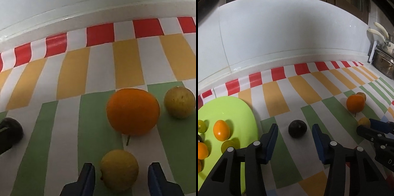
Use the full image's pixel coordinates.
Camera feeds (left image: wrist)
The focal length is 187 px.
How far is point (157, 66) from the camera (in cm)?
21.0
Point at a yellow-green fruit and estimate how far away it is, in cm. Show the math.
Pixel: (180, 102)
Edges: (179, 86), (179, 119)
Size in pixels = 119 - 86 = 33 px
Physical size: about 2.7 cm
Depth = focal length * physical size / size in pixels = 187 * 2.7 / 33 = 15.3 cm
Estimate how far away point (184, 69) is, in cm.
19.9
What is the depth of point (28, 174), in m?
0.142
